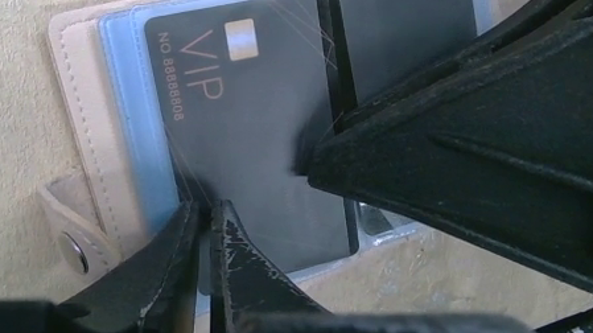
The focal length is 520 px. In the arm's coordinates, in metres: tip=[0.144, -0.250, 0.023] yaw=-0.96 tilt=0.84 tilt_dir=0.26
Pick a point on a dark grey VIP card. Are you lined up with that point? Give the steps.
Dark grey VIP card: pixel (241, 122)
Where the gripper would land if it went straight down: (193, 204)
Error right in the picture: about 0.013 m
Error up in the picture: about 0.025 m
Picture right, in the arm's axes = (cos(yaw), sin(yaw)) = (cos(-0.96), sin(-0.96)) = (0.574, -0.819)
Picture up, in the arm's axes = (-sin(yaw), cos(yaw)) = (0.819, 0.574)
Move = error right * picture right + error up * picture up = 0.013 * (0.574, -0.819) + 0.025 * (0.819, 0.574) = (0.028, 0.004) m
Target = tip + move = (0.144, -0.250) + (0.028, 0.004) = (0.172, -0.246) m
Length of the move = sqrt(0.028^2 + 0.004^2) = 0.028 m
Lined up (within 0.02 m)? 0.028 >= 0.02, so no
